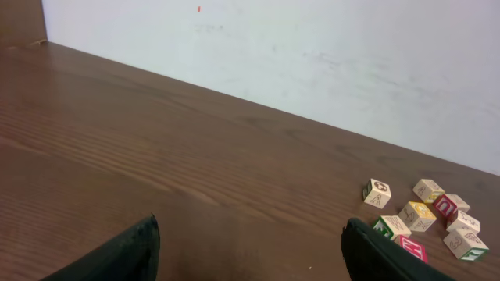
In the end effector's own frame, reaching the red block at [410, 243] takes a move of 19.2 cm right, 17.2 cm down and 14.8 cm forward.
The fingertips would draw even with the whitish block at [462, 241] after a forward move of 17.6 cm.
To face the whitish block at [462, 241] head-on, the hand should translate 28.7 cm right and 20.1 cm down.
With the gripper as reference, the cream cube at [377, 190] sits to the right.
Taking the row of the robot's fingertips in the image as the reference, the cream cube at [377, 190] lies above it.
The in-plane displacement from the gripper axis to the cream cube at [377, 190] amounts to 19.0 cm right and 16.3 cm down.
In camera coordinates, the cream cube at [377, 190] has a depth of 38.1 cm.
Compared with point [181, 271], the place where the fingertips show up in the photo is higher.
